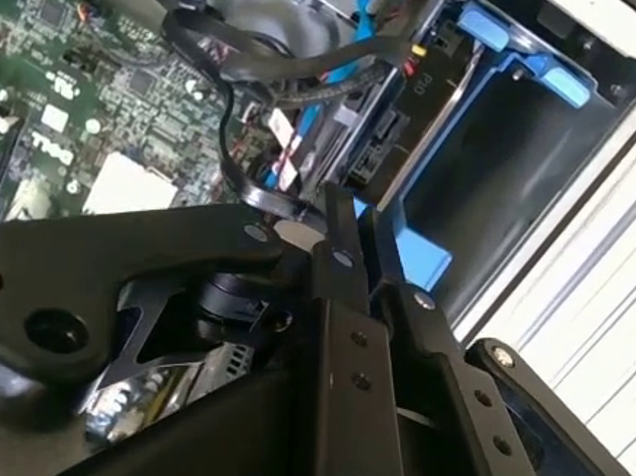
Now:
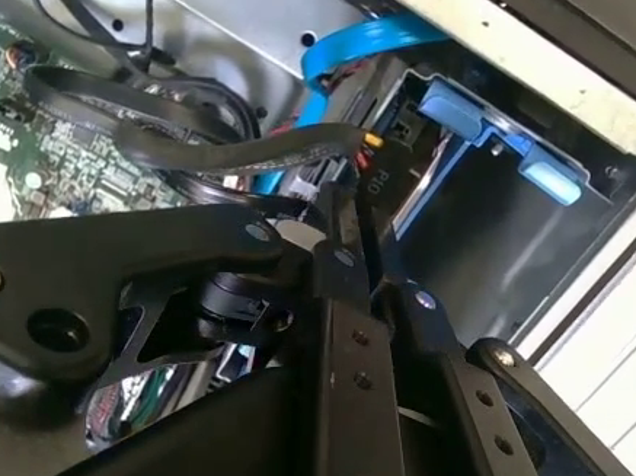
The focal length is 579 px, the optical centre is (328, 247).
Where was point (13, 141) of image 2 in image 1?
[75, 91]
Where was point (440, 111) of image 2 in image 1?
[474, 25]
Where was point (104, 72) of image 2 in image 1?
[157, 26]
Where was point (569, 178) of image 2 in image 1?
[580, 85]
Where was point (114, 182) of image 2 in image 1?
[164, 129]
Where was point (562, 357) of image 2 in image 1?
[570, 304]
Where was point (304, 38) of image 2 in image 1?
out of view
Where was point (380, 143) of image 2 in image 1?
[425, 53]
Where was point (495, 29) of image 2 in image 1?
out of view
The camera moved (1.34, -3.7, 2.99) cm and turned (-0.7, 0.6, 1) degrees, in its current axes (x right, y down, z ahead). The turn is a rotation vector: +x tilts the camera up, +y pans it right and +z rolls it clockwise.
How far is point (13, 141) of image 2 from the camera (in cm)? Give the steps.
In image 1: (75, 91)
Lens distortion: small
Corrected for the turn = (75, 91) rotated by (0.7, -0.6, -1) degrees = (64, 87)
Parallax in y = 87 - 141 = -54 px
Pixels from centre = 87 - 247 = -160 px
Depth = (focal length * move down - pixels from centre * move ahead) / parallax = (579 * (-3.7) - (-160) * 2.99) / (-54) = (-2142.3 - (-478.4)) / (-54) = -1663.9 / (-54) = 30.8 cm
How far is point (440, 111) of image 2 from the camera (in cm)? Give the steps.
In image 1: (474, 25)
Lens distortion: small
Corrected for the turn = (474, 25) rotated by (0.7, -0.6, -1) degrees = (464, 15)
Parallax in y = 15 - 111 = -96 px
Pixels from centre = 15 - 247 = -232 px
Depth = (focal length * move down - pixels from centre * move ahead) / parallax = (579 * (-3.7) - (-232) * 2.99) / (-96) = (-2142.3 - (-693.68)) / (-96) = -1448.62 / (-96) = 15.1 cm
